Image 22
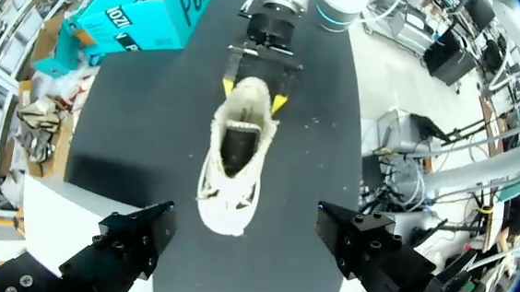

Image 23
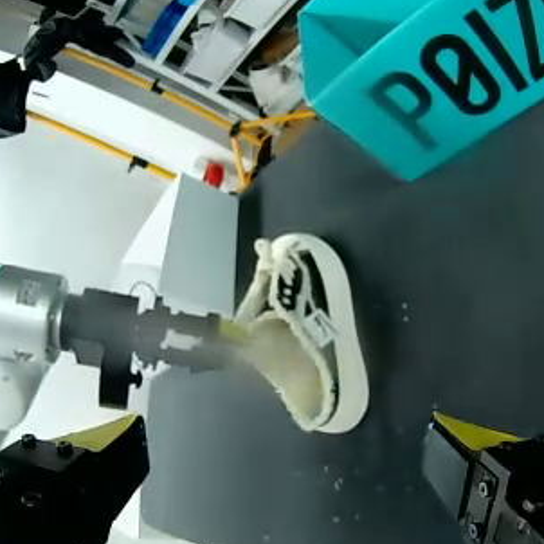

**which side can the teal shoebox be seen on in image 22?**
left

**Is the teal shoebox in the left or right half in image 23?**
right

